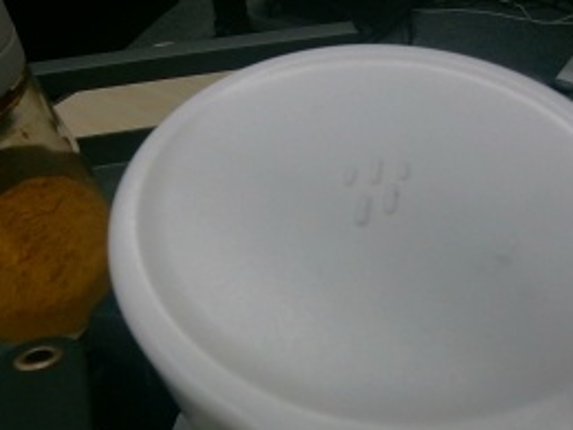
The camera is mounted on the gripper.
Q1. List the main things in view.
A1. White lidded tub, clear jar of orange-yellow powder, dark green surface with a metal ring

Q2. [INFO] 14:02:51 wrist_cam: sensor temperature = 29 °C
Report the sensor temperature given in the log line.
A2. 29 °C

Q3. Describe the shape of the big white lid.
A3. The big white lid is round.

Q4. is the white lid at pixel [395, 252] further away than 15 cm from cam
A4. No

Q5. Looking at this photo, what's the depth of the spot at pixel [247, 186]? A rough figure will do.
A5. Approx. 8 cm

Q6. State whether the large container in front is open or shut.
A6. Shut

